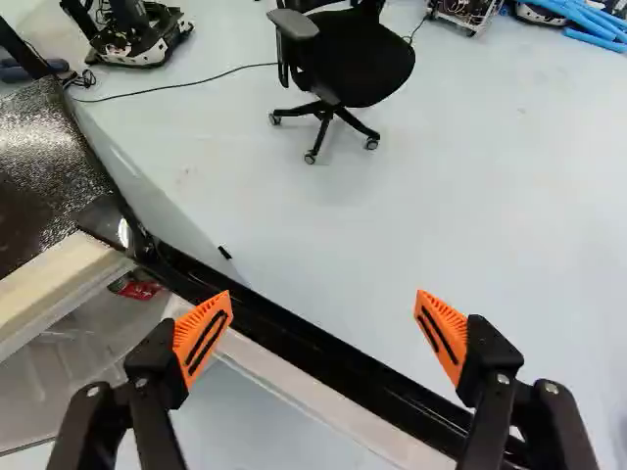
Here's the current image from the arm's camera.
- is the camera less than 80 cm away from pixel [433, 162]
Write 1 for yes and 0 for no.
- 0
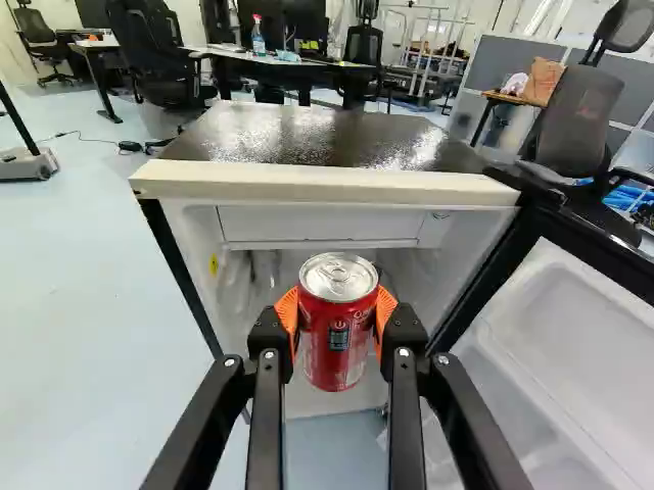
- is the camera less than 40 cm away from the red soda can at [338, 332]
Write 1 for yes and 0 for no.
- 1
